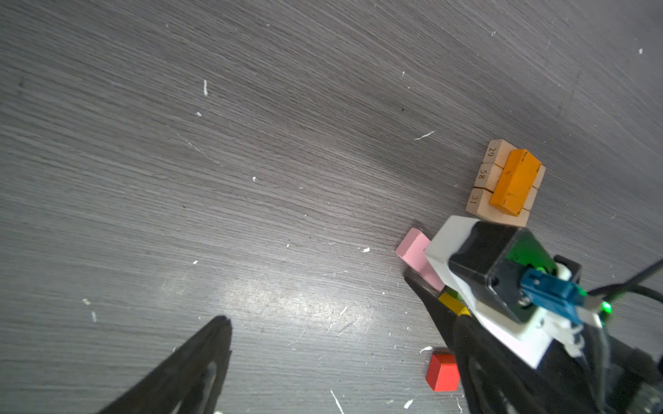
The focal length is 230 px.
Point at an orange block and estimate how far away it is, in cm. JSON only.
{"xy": [523, 166], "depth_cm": 22.6}
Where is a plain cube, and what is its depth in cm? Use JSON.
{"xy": [443, 377], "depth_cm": 24.5}
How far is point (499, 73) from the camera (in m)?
0.242
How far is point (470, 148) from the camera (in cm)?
24.1
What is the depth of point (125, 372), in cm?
16.8
